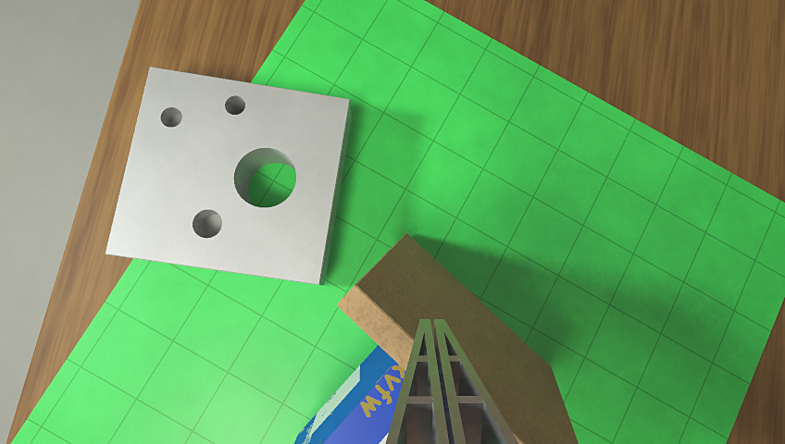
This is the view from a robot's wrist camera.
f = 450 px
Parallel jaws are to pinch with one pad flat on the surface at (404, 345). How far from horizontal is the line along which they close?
69°
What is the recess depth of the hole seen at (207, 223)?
1.6 centimeters
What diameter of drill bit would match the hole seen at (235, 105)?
1.1 centimeters
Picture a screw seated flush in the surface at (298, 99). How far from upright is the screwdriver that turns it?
0°
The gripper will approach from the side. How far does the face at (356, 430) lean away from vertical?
90°
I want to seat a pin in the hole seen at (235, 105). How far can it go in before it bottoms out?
2.1 centimeters
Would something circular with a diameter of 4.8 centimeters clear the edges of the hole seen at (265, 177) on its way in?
no
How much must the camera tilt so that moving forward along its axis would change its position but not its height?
81°
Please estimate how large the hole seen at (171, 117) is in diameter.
1.2 centimeters
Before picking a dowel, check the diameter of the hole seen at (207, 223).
1.6 centimeters
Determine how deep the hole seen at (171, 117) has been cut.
1.2 centimeters
